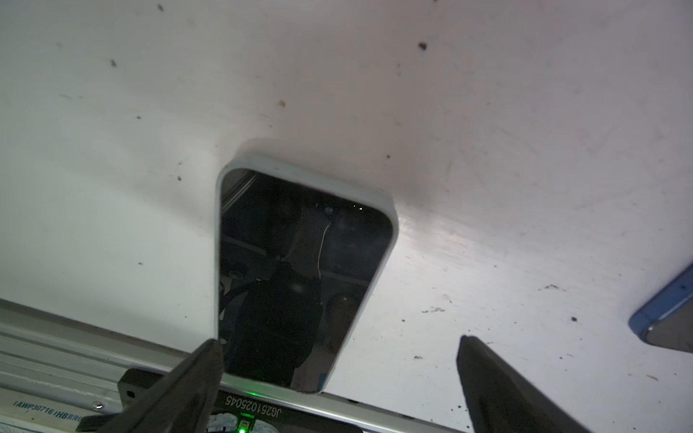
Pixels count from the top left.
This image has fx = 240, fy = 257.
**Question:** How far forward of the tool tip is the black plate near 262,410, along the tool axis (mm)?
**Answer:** 50

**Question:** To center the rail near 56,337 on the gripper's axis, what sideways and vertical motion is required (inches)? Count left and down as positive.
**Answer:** [8.1, 2.7]

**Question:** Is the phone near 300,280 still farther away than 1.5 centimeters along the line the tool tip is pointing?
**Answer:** Yes.

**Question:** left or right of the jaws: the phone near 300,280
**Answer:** left

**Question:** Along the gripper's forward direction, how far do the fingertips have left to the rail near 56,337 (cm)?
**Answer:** 6.1

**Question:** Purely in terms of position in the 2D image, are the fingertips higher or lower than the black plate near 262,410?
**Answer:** Higher.

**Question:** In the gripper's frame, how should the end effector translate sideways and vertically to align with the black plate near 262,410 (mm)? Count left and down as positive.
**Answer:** [63, 137]

